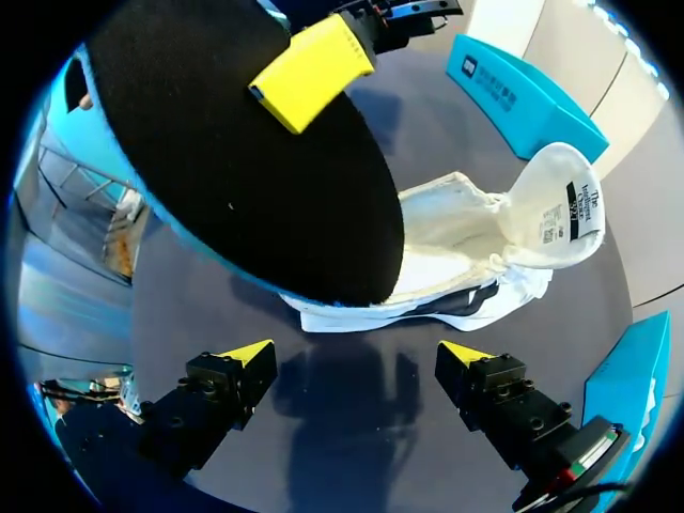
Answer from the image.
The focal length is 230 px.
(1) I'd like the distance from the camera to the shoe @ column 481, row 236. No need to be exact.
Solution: ~16 centimeters
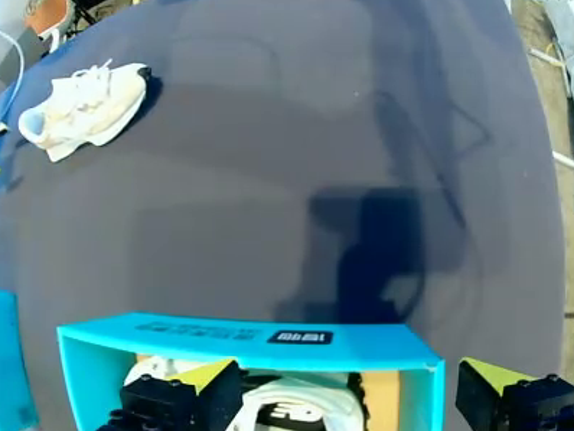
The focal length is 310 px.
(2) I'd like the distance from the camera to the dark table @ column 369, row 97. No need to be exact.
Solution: ~37 centimeters
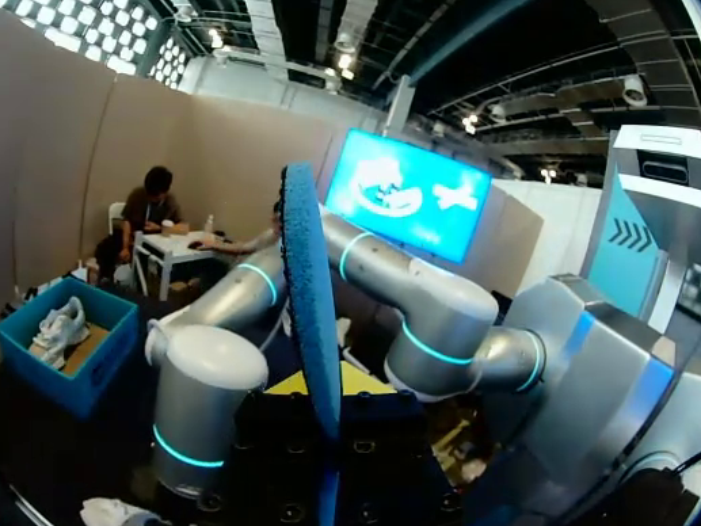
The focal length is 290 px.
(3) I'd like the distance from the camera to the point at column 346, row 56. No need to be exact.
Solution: ~472 centimeters
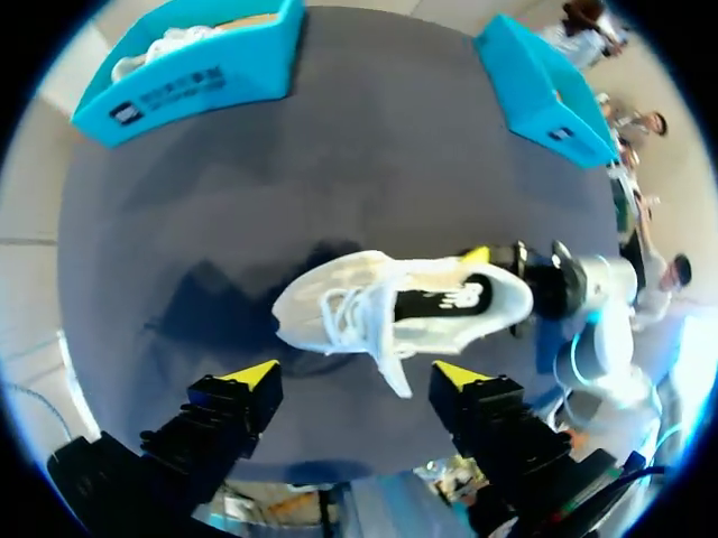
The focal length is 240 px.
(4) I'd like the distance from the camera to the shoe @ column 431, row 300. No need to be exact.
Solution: ~28 centimeters
